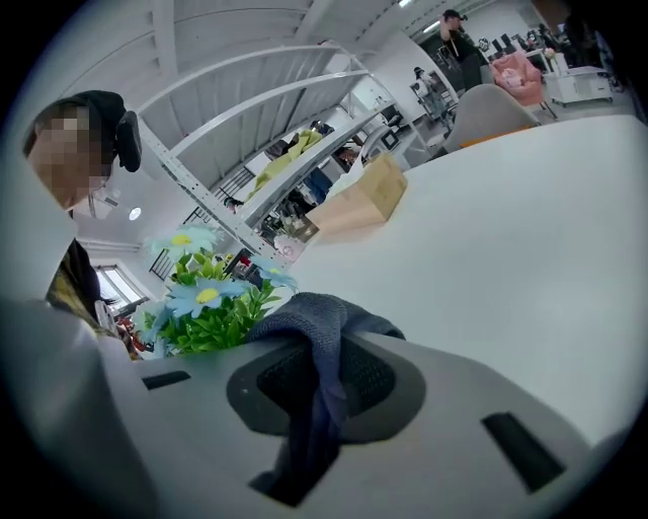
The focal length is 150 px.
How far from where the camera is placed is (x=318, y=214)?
1.172ft

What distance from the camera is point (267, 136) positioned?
40.08 inches

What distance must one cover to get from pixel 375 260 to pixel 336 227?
0.179 m

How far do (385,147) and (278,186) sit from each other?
1.171 metres

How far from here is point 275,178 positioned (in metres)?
0.607

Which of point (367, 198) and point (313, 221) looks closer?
point (367, 198)

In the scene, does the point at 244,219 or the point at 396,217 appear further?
the point at 244,219

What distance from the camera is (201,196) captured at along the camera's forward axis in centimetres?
46.2

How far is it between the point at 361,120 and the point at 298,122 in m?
0.691

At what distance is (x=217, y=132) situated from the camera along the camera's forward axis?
520 millimetres

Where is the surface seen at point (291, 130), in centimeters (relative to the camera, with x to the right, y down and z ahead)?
(-36.4, -118.5, 119.4)

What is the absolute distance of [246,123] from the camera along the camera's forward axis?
2.177 feet

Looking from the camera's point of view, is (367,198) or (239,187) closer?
(367,198)

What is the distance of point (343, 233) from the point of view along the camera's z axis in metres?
0.343

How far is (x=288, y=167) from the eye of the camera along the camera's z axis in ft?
2.075

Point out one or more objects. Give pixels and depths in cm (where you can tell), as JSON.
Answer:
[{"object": "dark grey-blue cloth", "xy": [315, 328]}, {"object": "daisies", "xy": [209, 304]}, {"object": "box", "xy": [360, 203], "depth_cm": 23.9}]

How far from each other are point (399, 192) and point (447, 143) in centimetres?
72.3

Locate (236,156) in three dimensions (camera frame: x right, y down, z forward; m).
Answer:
(-0.676, -0.718, 0.901)
